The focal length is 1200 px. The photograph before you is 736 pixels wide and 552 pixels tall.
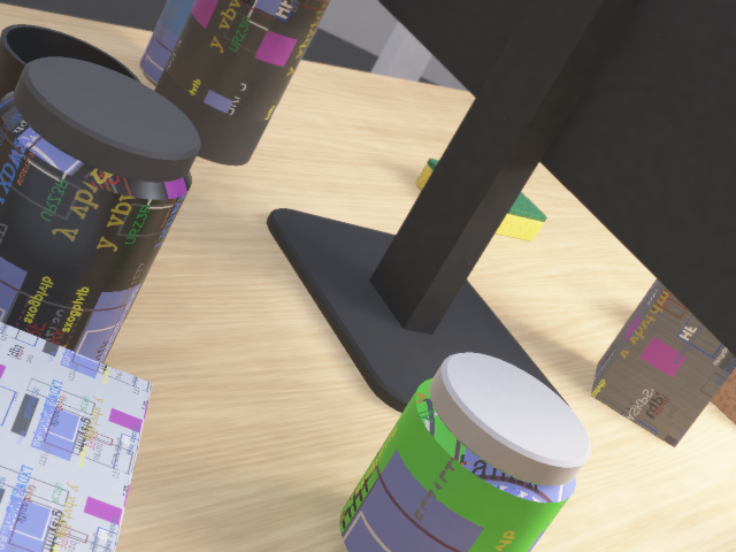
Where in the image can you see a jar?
[68, 204]

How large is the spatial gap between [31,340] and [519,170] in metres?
0.361

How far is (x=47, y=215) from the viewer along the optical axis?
0.500m

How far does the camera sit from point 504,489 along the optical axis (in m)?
0.517

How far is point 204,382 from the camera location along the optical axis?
2.076 ft

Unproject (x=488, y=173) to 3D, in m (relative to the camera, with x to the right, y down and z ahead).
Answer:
(0.075, -0.064, 0.744)

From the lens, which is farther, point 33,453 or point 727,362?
point 727,362

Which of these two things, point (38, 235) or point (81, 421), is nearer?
point (81, 421)

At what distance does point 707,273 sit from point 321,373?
22.6 centimetres

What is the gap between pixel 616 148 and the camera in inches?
27.50

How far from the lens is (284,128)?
1.033m

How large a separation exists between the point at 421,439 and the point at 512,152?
25.7 centimetres

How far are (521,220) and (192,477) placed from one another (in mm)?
577

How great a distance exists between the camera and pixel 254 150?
3.032 ft

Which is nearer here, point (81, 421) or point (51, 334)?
point (81, 421)

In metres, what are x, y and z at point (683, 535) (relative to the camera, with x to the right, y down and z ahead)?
(0.199, 0.164, 0.754)

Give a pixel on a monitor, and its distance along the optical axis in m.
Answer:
(648,148), 0.680 m

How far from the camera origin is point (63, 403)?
0.456m

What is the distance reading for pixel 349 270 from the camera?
820 millimetres
